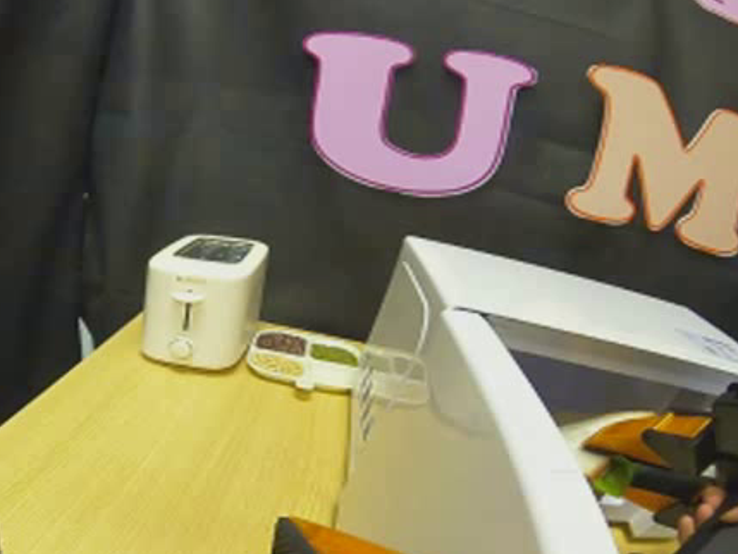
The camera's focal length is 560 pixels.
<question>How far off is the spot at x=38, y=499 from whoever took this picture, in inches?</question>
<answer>12.7</answer>
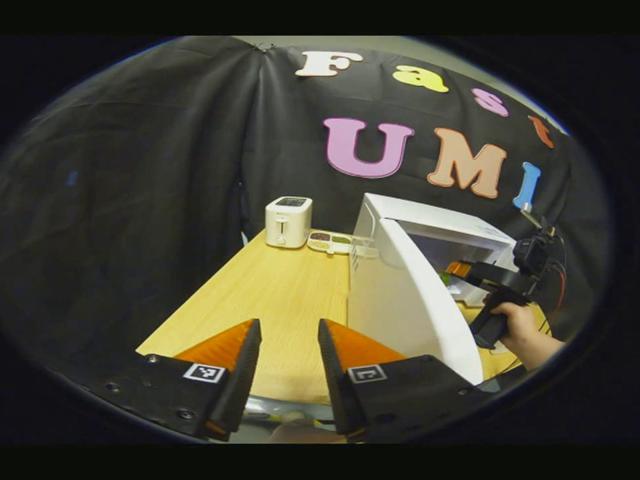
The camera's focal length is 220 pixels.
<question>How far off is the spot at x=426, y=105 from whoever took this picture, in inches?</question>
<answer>21.5</answer>
